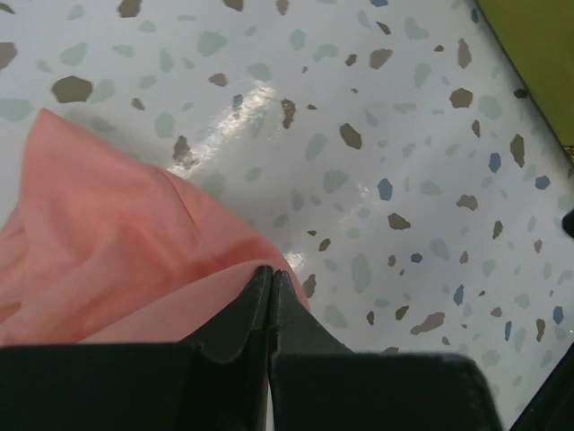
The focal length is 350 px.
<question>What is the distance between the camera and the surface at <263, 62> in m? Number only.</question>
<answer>0.228</answer>
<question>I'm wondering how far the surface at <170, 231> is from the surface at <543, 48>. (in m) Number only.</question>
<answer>0.286</answer>
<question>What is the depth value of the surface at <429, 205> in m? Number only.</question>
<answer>0.262</answer>
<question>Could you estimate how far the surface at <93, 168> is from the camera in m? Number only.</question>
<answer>0.190</answer>
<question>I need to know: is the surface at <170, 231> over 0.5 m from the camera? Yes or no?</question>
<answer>No.</answer>
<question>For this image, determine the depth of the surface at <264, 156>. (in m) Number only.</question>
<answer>0.229</answer>
